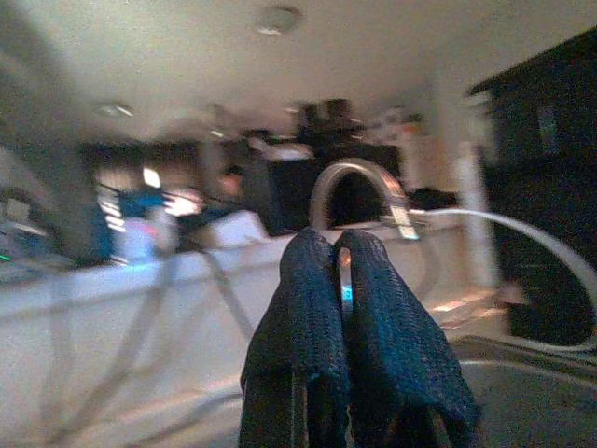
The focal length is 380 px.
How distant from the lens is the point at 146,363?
499 millimetres

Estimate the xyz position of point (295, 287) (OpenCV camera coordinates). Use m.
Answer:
(-0.001, 0.012, 0.072)

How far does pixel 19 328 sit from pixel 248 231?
0.989ft

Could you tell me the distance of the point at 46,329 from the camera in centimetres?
45.8

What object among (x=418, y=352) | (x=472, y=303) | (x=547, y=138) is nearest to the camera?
(x=418, y=352)

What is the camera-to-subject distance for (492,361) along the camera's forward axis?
1.977 ft

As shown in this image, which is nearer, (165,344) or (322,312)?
(322,312)

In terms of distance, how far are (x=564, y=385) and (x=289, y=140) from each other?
659 mm

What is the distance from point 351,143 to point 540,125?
0.383m

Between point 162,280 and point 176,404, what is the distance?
0.174 meters

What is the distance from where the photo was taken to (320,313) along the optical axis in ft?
0.218

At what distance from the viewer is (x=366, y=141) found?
89.5 cm

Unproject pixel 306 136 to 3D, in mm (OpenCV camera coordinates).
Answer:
(8, -204, 872)

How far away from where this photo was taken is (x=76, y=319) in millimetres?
472

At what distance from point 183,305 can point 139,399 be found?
0.132 meters

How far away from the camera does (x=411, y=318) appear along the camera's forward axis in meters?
0.067

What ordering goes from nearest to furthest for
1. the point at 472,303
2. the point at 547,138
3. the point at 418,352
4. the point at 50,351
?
the point at 418,352 < the point at 50,351 < the point at 547,138 < the point at 472,303

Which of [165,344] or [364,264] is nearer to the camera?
[364,264]

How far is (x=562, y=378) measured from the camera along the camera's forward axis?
53.8 centimetres

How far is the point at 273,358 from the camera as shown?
61 millimetres

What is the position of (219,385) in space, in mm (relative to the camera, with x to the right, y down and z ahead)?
(-122, 234, 550)

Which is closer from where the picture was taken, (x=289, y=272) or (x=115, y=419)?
(x=289, y=272)

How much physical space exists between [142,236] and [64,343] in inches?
6.65
